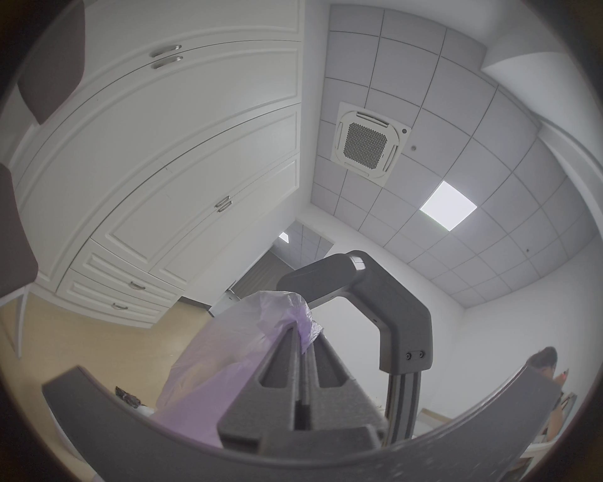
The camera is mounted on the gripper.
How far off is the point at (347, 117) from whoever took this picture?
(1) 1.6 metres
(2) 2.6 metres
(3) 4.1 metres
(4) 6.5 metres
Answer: 1
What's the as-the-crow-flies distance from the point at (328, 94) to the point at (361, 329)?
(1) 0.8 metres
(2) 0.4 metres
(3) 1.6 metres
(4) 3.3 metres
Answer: 4
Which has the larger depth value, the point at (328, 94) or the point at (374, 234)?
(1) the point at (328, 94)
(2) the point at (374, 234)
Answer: 2
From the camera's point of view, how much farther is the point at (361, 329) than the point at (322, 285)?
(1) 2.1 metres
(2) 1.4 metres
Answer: 1
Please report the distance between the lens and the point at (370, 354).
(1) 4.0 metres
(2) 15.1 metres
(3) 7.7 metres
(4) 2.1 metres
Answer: 4
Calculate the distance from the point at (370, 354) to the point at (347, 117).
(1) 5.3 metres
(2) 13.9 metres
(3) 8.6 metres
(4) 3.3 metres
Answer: 4
